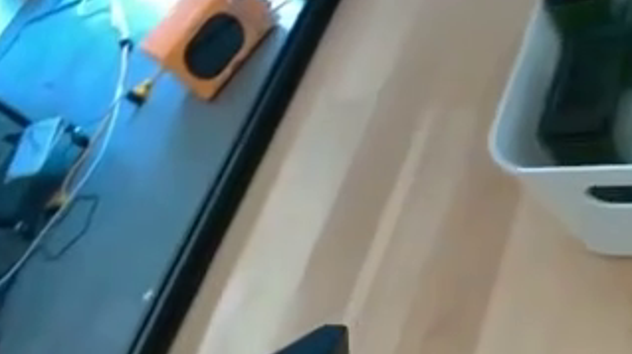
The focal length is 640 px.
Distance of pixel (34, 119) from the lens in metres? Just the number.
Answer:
3.72
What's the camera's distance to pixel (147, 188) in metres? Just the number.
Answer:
2.63
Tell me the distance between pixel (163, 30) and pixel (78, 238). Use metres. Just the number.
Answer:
0.90
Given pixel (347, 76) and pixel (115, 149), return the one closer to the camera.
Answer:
pixel (347, 76)
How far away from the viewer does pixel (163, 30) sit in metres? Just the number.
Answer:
2.84
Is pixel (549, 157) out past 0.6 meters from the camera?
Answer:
nope
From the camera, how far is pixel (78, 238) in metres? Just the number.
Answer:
2.75
